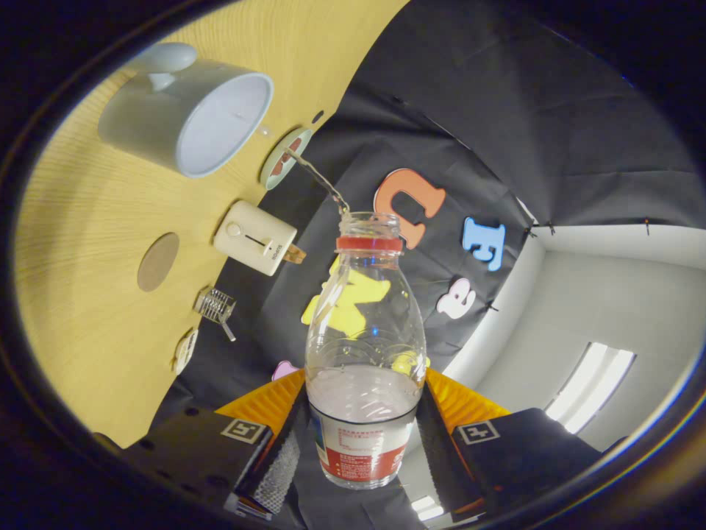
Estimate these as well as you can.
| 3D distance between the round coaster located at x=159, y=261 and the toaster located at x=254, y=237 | 8 inches |
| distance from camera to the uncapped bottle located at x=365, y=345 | 4 inches |
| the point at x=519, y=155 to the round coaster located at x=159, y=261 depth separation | 20 inches |
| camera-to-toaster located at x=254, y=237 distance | 18 inches |
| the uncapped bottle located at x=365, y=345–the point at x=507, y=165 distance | 48 inches |
